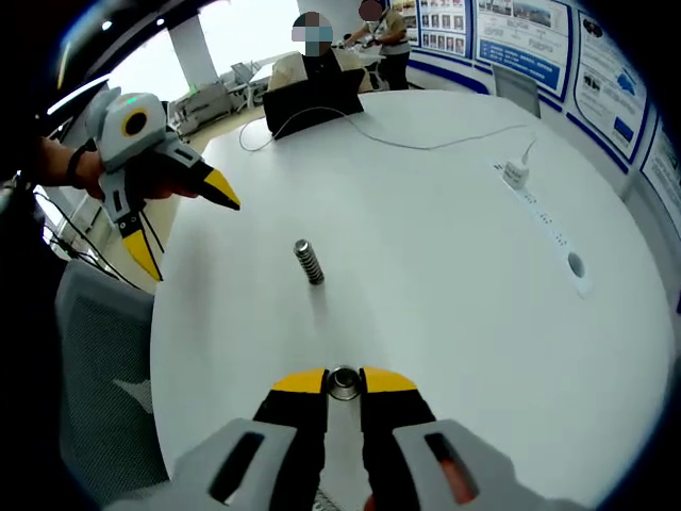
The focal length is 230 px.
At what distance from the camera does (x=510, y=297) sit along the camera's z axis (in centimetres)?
18.8

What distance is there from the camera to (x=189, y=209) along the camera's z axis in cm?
33.6

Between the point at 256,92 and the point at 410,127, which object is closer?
the point at 410,127

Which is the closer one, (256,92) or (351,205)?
(351,205)

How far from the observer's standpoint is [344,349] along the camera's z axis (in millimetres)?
187

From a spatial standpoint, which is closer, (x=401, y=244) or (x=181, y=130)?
(x=401, y=244)

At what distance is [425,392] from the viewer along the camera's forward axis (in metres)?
0.158

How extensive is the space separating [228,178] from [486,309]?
45.7 cm

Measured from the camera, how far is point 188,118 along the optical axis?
2796mm

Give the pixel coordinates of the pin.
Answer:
(343,384)

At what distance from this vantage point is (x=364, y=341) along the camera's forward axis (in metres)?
0.189

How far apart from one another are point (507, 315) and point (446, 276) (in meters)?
0.080

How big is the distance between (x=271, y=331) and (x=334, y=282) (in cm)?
8.0

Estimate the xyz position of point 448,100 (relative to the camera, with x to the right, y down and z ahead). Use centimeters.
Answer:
(31.8, -49.9, 49.6)

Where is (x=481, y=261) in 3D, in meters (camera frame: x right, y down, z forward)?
(0.151, -0.002, 0.215)

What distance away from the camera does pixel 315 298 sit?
0.711 ft

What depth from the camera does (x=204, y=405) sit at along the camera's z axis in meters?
0.163

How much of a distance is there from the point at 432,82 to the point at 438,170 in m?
3.261
